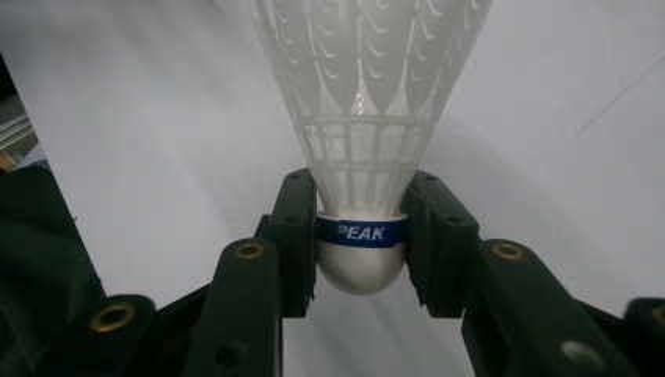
Query: How far back is the spot at [242, 151] relative to the white plastic shuttlecock at [361, 148], as seen by the camera, in inches? Number only.
Result: 4.0
Query: Depth to the spot at [472, 289], please. (in inches) Number only.
Result: 2.8
Query: closer to camera: the spot at [604, 55] or the spot at [530, 217]?
Result: spot at [530, 217]
Query: Seen from the camera, which is farther off, the spot at [66, 79] or the spot at [651, 173]?
Result: spot at [66, 79]
